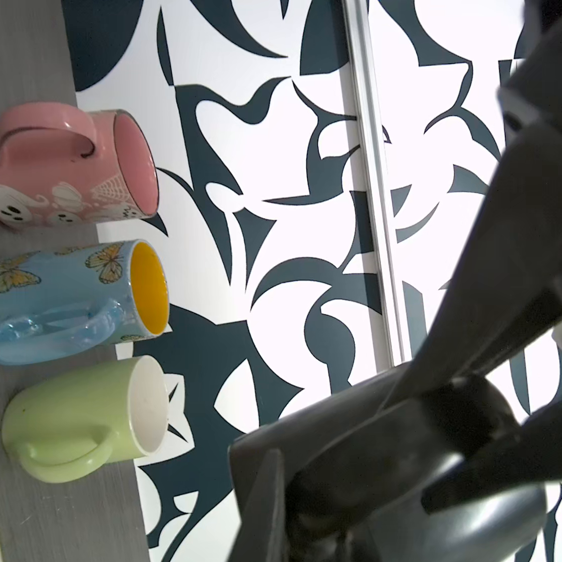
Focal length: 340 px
Does the blue mug located at (70, 299) need to be pushed right or left to be horizontally centred in the photo?
Answer: Right
which direction should the gripper slide sideways so it gets closer to the pink mug located at (60, 166)?
Answer: Left
Which lateral direction in the image, right or left, should the light green cup be shifted to align with the gripper?
Answer: Right
robot gripper, reach the pink mug located at (60, 166): which vertical image direction?
Answer: Up
